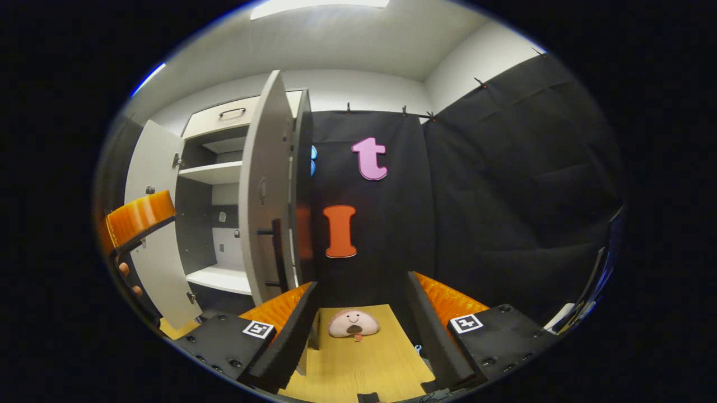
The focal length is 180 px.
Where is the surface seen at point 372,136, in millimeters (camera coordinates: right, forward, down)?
(88, 1101, -522)

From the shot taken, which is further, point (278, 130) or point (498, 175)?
point (498, 175)

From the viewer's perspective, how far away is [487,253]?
777 mm

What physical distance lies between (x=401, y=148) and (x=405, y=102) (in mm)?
1196

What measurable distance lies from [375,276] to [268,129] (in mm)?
998

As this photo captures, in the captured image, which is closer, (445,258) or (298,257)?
(298,257)

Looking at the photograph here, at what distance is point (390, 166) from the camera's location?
43.21 inches

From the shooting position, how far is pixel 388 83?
1.786m

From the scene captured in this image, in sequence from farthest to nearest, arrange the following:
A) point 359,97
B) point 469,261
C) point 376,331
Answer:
1. point 359,97
2. point 469,261
3. point 376,331

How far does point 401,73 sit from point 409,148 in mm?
1805

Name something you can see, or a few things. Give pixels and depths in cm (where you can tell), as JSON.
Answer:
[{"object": "small pink plush toy", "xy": [352, 324], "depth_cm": 60.9}, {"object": "wooden floor", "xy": [358, 364]}]

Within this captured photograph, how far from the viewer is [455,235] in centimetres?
101.6

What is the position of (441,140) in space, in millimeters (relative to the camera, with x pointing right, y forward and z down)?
(600, 1141, -543)

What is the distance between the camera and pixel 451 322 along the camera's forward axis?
0.205 feet

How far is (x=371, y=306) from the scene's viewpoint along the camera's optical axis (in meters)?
0.926

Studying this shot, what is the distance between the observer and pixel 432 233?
108.7 cm

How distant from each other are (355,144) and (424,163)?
19.13 inches

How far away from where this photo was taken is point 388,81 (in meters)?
1.792
